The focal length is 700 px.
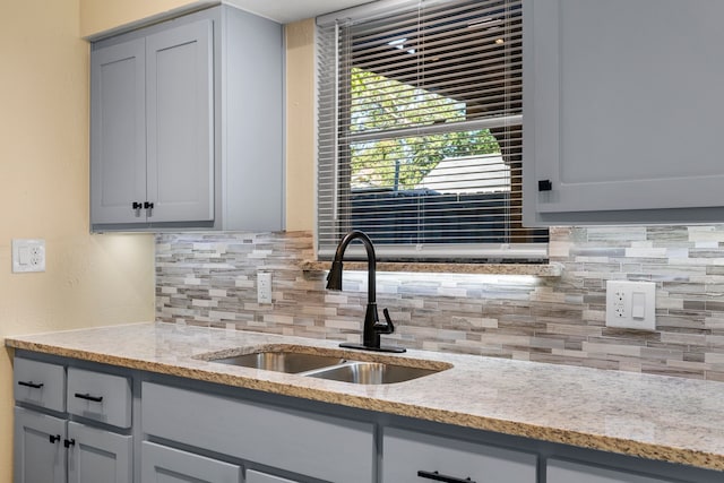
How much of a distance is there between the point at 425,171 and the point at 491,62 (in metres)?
0.42

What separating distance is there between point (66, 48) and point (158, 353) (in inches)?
56.0

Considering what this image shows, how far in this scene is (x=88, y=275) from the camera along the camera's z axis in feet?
9.61

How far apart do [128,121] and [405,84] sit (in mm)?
1142

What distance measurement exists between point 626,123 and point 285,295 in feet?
5.00

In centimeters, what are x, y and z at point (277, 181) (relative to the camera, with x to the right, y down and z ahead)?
(-33, -23, 271)

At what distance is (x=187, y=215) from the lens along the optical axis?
2.56 meters

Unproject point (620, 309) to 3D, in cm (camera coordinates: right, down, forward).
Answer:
(72, 19, 193)

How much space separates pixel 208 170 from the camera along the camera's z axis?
2.49 m

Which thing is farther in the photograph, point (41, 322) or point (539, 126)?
point (41, 322)

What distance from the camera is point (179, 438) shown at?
206cm

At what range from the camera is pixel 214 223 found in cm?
250

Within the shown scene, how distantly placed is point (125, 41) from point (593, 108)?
197cm

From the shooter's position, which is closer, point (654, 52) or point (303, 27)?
point (654, 52)

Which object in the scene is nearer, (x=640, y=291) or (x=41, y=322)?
(x=640, y=291)

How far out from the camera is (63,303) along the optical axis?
283 cm

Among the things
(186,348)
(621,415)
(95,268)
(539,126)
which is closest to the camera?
(621,415)

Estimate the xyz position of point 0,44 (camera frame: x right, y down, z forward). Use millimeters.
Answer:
(-1369, -745, 2633)

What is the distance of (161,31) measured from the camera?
267 centimetres

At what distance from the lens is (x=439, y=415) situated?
4.88ft

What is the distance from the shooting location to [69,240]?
2.86 metres

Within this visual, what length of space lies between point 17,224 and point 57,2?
3.04ft

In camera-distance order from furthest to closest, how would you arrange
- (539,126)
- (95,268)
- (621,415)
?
(95,268) > (539,126) > (621,415)
